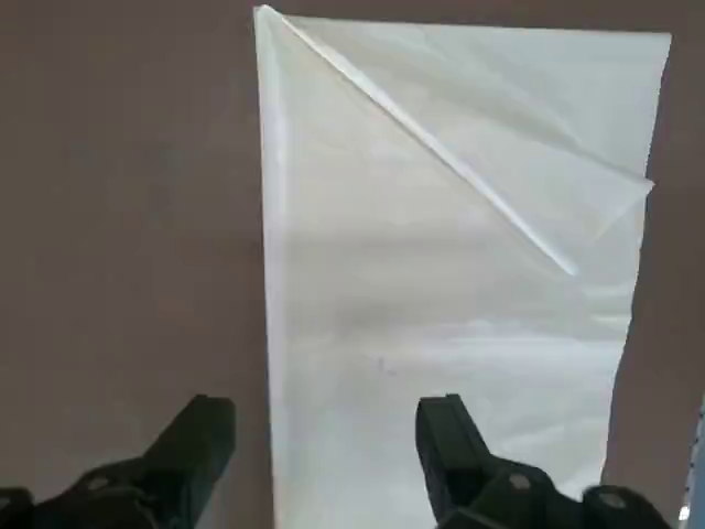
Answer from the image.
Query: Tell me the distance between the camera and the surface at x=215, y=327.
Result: 0.51 metres or so.
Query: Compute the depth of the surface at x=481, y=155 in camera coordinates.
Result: Approximately 0.49 metres.
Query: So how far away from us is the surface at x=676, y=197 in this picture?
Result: Looks like 0.52 metres.
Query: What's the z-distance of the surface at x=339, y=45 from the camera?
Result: The camera is 0.45 metres from the surface at x=339, y=45.
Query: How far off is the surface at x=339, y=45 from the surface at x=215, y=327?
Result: The distance is about 0.35 metres.
